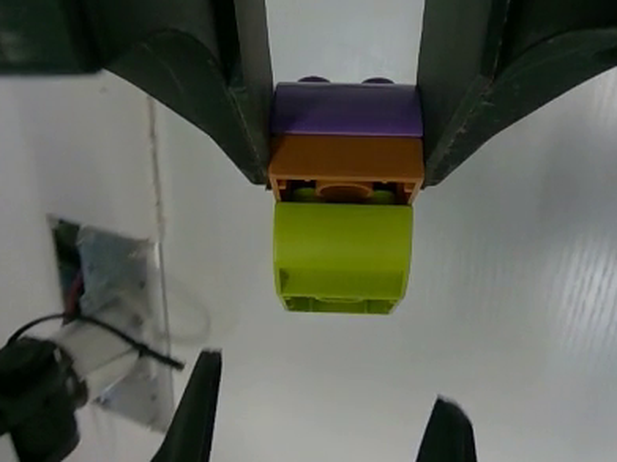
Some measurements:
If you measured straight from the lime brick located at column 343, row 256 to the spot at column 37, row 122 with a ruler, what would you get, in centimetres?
Straight line: 46.8 cm.
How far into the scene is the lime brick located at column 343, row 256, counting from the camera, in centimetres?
Around 14.3 cm.
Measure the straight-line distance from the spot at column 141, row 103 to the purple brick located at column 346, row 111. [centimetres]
It's about 37.3 cm.
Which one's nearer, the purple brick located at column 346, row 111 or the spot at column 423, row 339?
The closer one is the purple brick located at column 346, row 111.
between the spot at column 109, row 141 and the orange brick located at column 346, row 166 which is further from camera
I'd go with the spot at column 109, row 141.
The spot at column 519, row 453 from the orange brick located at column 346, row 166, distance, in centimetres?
Around 36.2 cm.
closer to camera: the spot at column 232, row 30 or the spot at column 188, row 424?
Should be the spot at column 232, row 30.
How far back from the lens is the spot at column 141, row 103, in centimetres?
It's 47.1 cm away.
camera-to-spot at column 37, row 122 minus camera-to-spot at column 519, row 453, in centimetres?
11.4 cm behind.
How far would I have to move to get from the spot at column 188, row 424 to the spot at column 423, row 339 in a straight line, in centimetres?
Around 30.8 cm.
